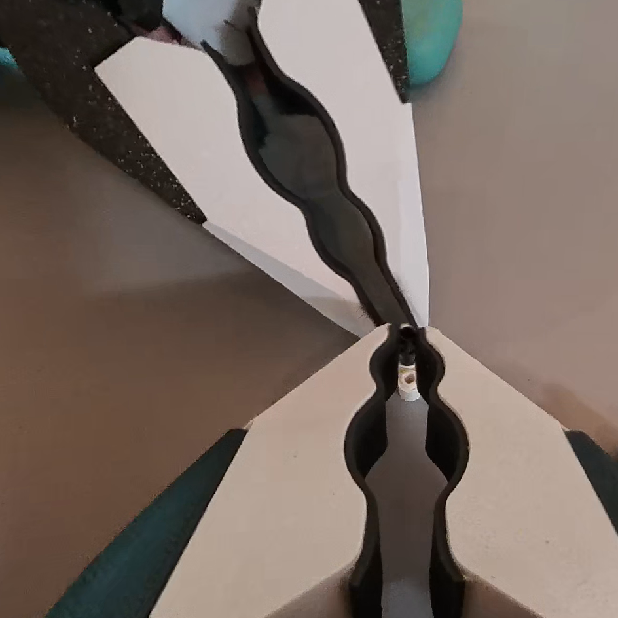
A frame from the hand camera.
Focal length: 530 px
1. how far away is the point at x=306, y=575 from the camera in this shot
2.7 inches
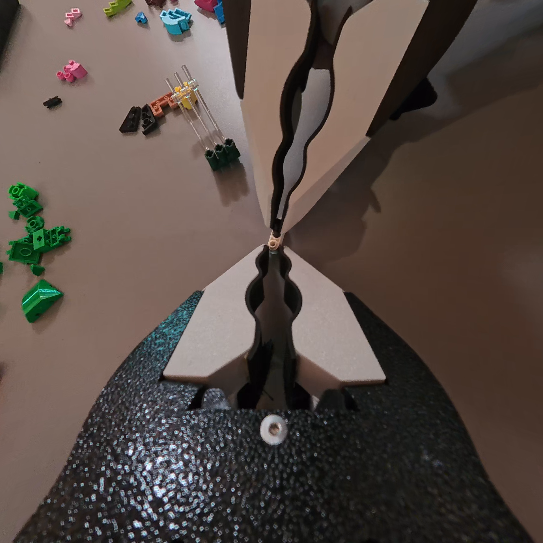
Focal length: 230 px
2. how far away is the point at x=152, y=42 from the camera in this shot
8.9 inches
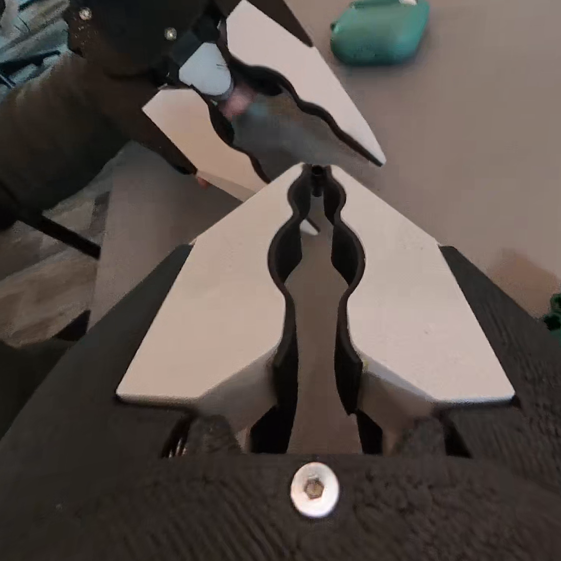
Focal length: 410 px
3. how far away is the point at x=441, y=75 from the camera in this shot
8.2 inches
